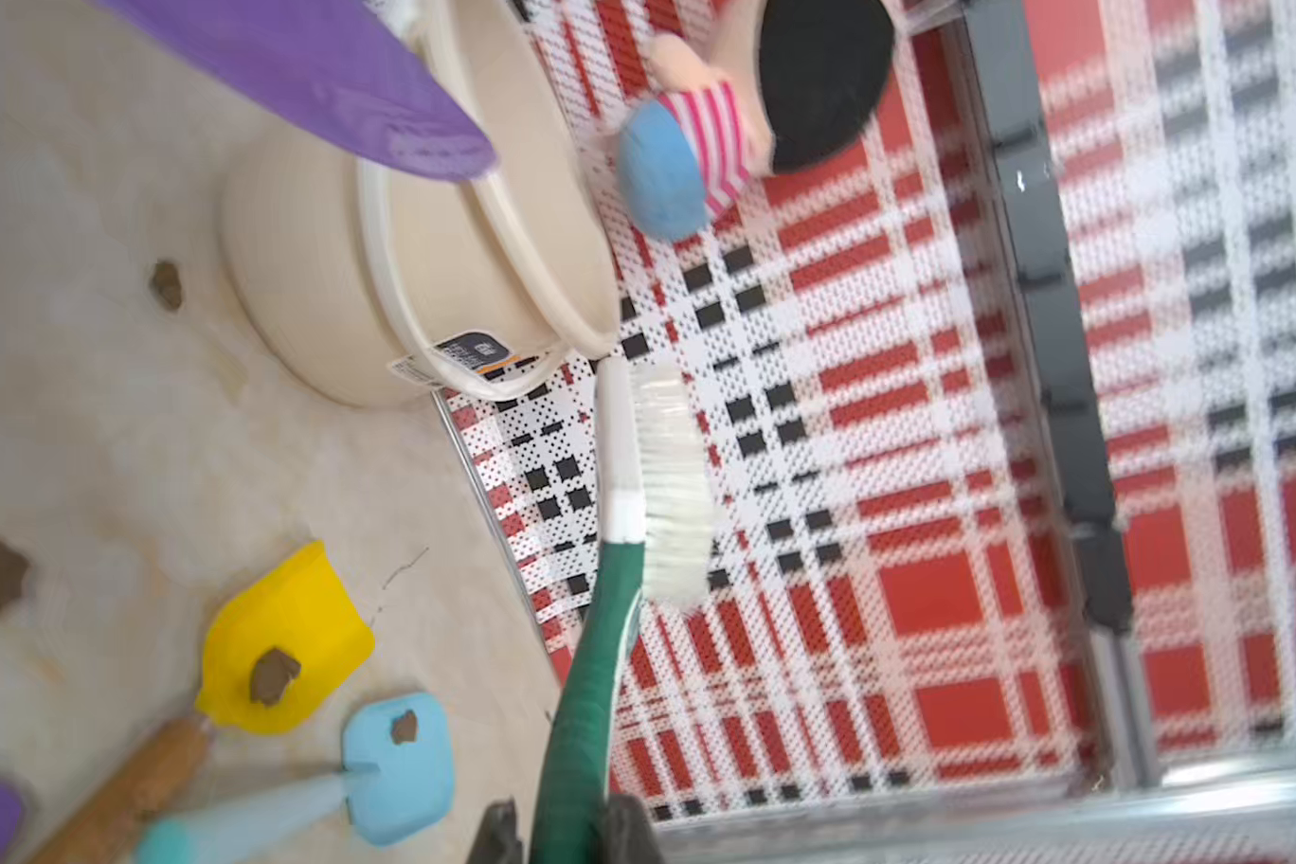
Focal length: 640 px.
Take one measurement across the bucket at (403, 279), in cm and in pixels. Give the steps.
Actual span ≈ 24.4 cm
Edges: (232, 275), (566, 130)
Span in the image = √((566 − 232)² + (275 − 130)²) = 364 px
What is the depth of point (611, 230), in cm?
53.1
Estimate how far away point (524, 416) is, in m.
0.610
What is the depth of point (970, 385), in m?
0.487
